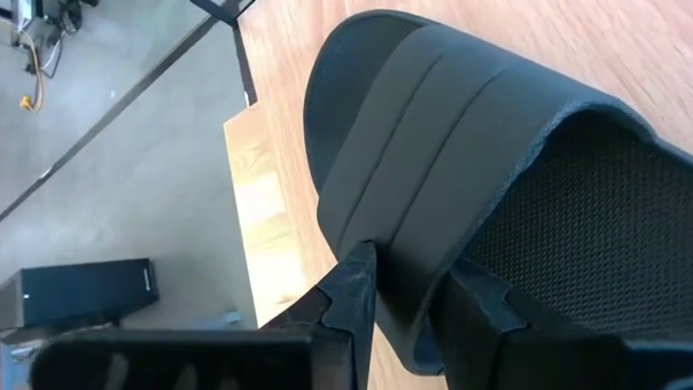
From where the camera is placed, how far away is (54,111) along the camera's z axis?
2667mm

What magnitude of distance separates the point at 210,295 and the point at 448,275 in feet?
5.545

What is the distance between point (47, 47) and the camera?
278.9cm

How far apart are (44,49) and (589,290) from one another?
12.290 feet

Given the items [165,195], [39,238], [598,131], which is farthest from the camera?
[39,238]

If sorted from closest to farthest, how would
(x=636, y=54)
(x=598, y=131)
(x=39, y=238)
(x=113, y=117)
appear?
(x=598, y=131) < (x=636, y=54) < (x=113, y=117) < (x=39, y=238)

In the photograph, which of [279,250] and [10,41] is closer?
[279,250]

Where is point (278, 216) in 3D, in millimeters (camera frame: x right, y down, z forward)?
(-71, 22, 388)

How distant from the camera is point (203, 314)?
5.287 ft

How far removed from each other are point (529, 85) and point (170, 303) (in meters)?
1.942

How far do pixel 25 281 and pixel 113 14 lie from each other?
5.737 feet

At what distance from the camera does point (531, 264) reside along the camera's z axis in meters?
0.129

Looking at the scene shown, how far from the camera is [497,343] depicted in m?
0.055

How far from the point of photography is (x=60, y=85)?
2662 mm

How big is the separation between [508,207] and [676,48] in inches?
7.53

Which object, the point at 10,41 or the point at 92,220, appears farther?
the point at 10,41

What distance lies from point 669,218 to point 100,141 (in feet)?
8.911

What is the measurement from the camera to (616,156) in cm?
12.1

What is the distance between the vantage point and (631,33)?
0.234 m

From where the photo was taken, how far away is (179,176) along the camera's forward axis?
1806 millimetres

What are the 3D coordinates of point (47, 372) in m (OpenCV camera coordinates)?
(-0.029, 0.017, 0.037)

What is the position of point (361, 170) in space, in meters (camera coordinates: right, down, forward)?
(0.005, -0.008, 0.127)
